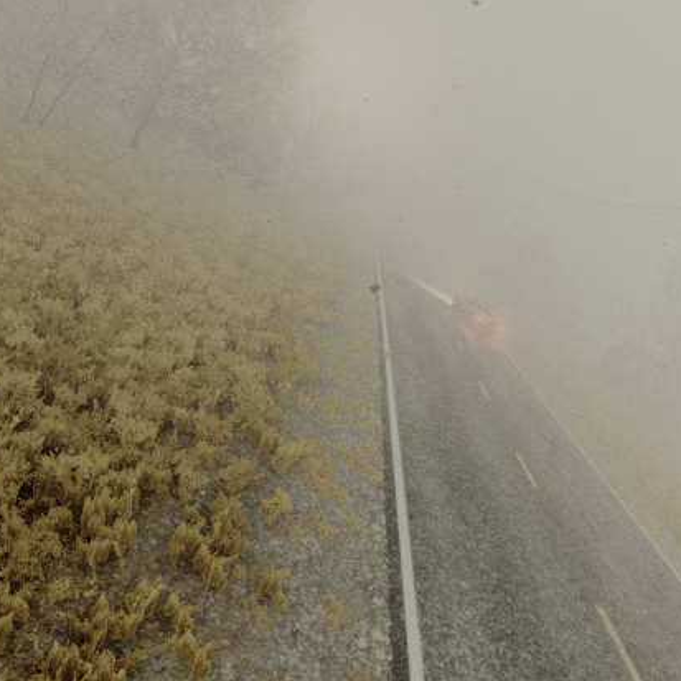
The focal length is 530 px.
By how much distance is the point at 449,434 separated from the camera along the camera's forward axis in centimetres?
1261

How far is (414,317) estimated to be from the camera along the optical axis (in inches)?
905

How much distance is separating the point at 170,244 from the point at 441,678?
12905mm

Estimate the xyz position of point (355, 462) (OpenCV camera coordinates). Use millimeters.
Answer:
(306, 2199, 9717)

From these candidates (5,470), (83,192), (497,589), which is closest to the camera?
(5,470)

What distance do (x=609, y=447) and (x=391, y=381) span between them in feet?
35.7

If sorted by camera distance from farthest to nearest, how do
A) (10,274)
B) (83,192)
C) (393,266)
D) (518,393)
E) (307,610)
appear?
(393,266) > (518,393) > (83,192) > (10,274) > (307,610)

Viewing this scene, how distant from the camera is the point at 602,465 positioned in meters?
17.3

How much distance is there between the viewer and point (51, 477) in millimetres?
6217

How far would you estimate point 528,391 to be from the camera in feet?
68.4

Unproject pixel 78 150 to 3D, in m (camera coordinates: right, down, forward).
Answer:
(-9.80, -7.19, 20.23)

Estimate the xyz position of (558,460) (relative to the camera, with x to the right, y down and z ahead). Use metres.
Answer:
(6.16, 3.36, 14.65)

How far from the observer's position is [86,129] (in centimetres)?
2598

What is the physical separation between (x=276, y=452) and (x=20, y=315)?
4447 millimetres

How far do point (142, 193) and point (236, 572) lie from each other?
17.1 m

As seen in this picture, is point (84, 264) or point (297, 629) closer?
point (297, 629)

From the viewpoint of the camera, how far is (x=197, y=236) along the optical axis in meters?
17.8

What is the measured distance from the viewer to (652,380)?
97.8ft

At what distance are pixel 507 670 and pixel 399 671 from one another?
1544 millimetres

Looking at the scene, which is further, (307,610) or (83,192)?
(83,192)

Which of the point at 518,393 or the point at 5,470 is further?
the point at 518,393

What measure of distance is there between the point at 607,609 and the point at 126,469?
26.1 ft

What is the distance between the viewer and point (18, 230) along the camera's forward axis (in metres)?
11.7
